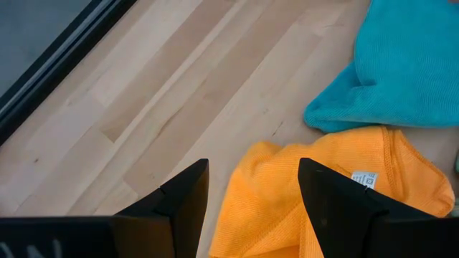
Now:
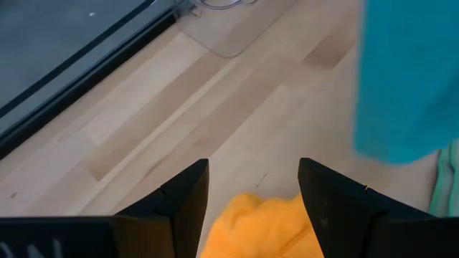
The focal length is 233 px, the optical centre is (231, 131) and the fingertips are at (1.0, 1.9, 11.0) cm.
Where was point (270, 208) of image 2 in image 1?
[289, 154]
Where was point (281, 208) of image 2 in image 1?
[302, 152]
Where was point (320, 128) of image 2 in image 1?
[338, 67]
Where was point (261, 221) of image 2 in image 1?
[281, 166]
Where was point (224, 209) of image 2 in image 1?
[241, 158]
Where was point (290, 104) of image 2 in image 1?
[306, 43]
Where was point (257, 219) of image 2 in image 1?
[276, 165]
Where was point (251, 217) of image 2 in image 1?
[270, 163]
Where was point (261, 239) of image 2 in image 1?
[281, 184]
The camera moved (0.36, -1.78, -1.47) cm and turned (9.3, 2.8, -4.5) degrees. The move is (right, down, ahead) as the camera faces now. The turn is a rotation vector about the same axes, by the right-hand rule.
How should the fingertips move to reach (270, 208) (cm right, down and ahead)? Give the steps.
Match in image 1: (289, 154)
Lens distortion: small, but the point shifts too little to triangulate reliably
Depth ≈ 25.9 cm
Right of the camera = (x - centre x) * depth / focal length = (270 - 231) * 25.9 / 233 = 4.3 cm
Down from the camera = (y - centre y) * depth / focal length = (208 - 131) * 25.9 / 233 = 8.6 cm
Offset = (right, down, depth) - fingertips = (4.3, 8.6, 25.9) - (1.0, 1.9, 11.0) = (3.3, 6.7, 14.9) cm
Would closing now pinch that exact spot? no
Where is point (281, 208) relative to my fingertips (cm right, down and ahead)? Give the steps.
Match in image 1: (302, 152)
Lens distortion: small
Without the rotation = (302, 152) rotated by (-9.3, -2.8, 4.5) degrees = (288, 196)
Shift in y = 196 - 208 = -12 px
Pixels from centre = 196 - 131 = 65 px
Depth = (focal length * move down - pixels from centre * move ahead) / shift = (233 * (-1.78) - 65 * (-1.47)) / (-12) = (-414.74 - (-95.55)) / (-12) = -319.19 / (-12) = 26.6 cm
Right of the camera = (x - centre x) * depth / focal length = (281 - 231) * 26.6 / 233 = 5.7 cm
Down from the camera = (y - centre y) * depth / focal length = (208 - 131) * 26.6 / 233 = 8.8 cm
Offset = (right, down, depth) - fingertips = (5.7, 8.8, 26.6) - (1.0, 1.9, 11.0) = (4.7, 6.9, 15.6) cm
Would closing now pinch that exact spot? no
